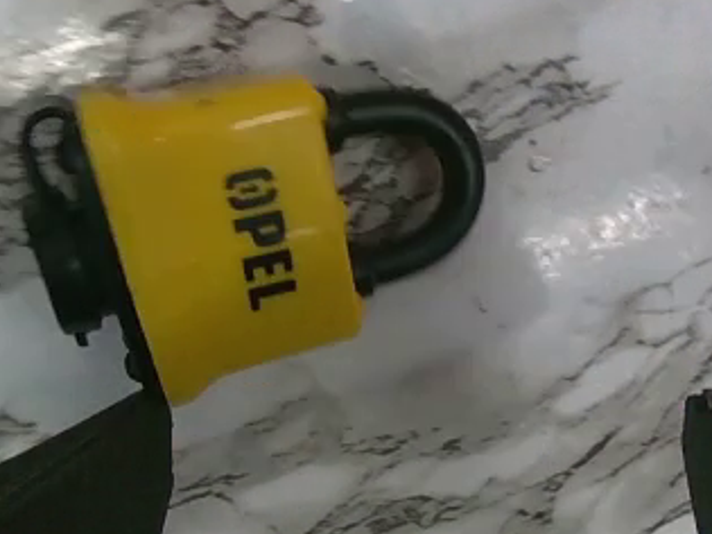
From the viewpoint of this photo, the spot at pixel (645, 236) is 0.176 m away.
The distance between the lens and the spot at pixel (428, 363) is 0.176 m.
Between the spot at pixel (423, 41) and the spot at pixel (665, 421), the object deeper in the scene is the spot at pixel (665, 421).
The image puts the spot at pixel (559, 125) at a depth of 0.167 m.
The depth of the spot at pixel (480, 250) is 0.172 m.
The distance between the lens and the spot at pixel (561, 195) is 0.171 m.
